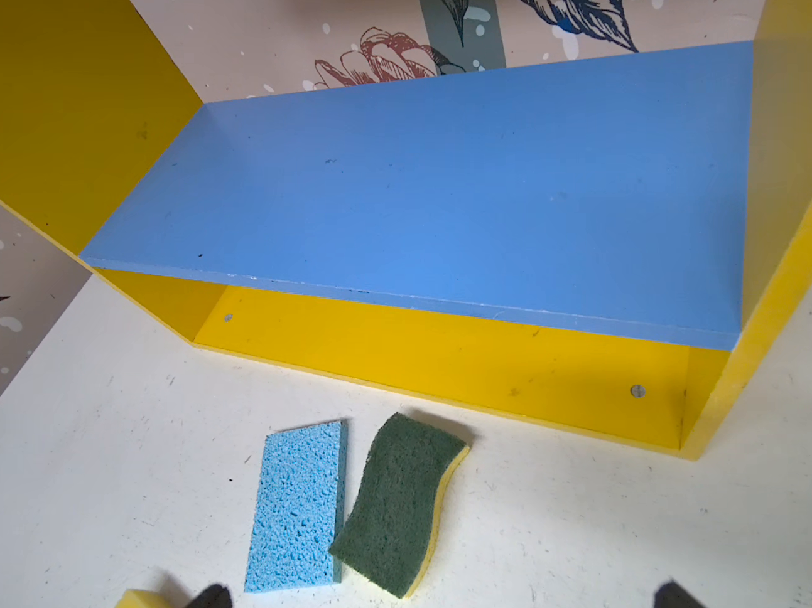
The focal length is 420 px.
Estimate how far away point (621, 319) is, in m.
0.194
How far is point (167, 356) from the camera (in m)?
0.496
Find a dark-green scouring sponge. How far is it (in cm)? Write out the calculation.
Position in the image: (384, 545)
Opposite edges: (359, 489), (439, 521)
Size in pixels = sqrt((439 - 359)**2 + (521 - 489)**2) = 86 px
Actual size ~ 6.6 cm
Distance = focal length * actual size / size in pixels = 420 * 6.6 / 86 = 32.2 cm
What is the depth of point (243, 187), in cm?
34.3
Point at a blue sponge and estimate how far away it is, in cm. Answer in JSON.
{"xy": [296, 521], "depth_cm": 33.4}
